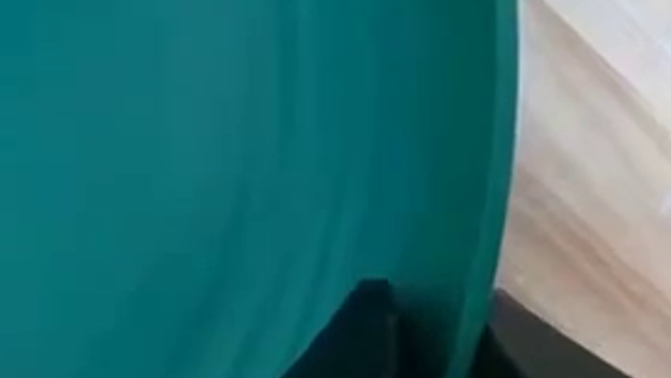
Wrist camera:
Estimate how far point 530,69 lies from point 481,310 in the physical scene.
about 0.085 m
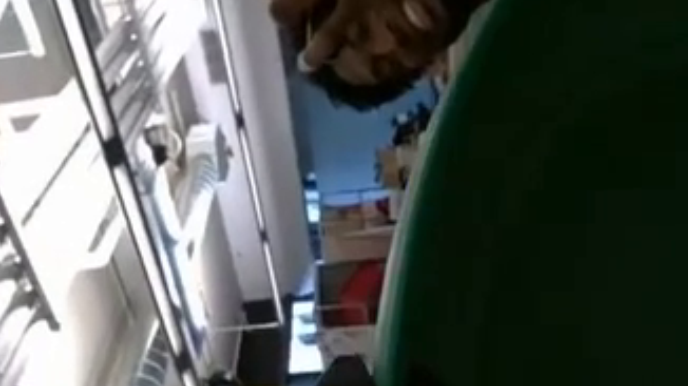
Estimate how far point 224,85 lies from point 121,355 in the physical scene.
about 1.824 m
